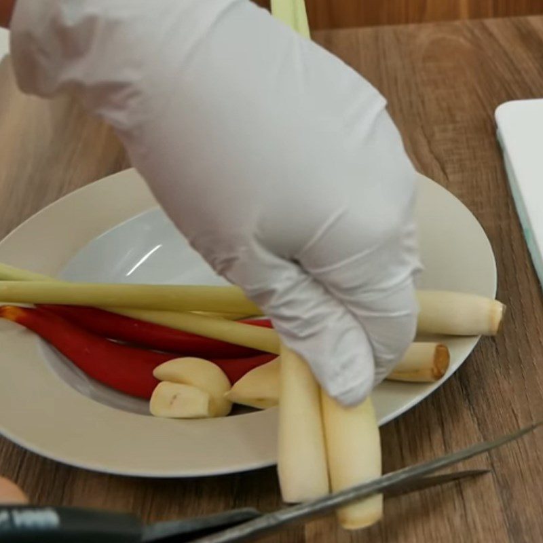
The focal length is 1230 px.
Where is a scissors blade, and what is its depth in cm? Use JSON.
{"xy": [433, 481], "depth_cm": 49.0}
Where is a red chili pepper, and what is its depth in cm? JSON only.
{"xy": [150, 333], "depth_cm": 58.3}
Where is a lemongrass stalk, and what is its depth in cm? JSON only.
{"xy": [211, 328], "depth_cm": 56.4}
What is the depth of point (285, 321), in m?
0.474
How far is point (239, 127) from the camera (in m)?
0.450
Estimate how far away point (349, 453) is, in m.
0.473
